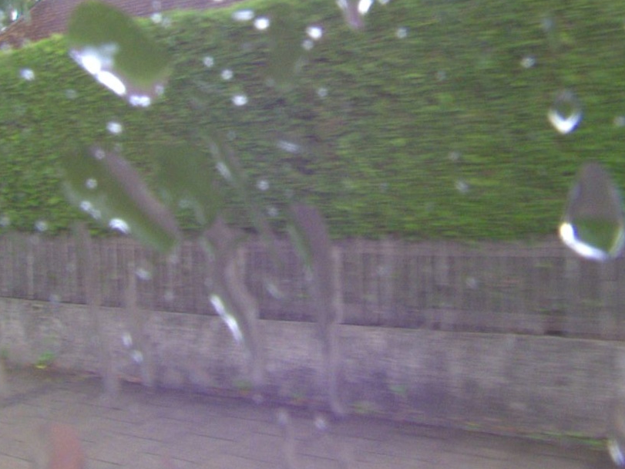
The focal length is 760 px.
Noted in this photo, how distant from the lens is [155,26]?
5.66 metres

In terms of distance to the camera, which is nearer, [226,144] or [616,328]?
[616,328]

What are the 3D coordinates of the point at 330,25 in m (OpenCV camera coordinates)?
(0.11, -1.30, 4.85)

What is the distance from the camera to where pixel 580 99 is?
161 inches

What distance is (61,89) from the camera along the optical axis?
19.5ft

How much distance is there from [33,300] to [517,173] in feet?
13.4

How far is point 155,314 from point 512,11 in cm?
316

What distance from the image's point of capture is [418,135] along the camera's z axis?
456cm

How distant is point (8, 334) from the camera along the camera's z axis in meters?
6.36

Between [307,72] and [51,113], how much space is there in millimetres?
2347

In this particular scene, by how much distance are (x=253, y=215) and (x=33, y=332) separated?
2.39 m

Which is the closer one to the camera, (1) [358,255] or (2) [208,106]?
(1) [358,255]

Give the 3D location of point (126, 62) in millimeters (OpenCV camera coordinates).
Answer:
(-1394, -1243, 5585)

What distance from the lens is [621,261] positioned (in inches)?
163

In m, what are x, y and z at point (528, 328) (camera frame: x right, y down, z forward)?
(1.22, 0.51, 4.35)

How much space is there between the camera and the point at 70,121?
19.1ft

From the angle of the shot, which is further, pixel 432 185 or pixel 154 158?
pixel 154 158

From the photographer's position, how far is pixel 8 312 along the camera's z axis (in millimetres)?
6414

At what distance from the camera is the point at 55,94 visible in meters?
5.98

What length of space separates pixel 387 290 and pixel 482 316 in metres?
0.62

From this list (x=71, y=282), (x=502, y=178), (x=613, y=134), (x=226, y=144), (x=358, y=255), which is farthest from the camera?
(x=71, y=282)

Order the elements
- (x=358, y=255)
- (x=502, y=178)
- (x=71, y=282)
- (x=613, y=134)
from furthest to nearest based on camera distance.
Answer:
(x=71, y=282), (x=358, y=255), (x=502, y=178), (x=613, y=134)

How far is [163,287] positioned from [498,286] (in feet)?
7.99
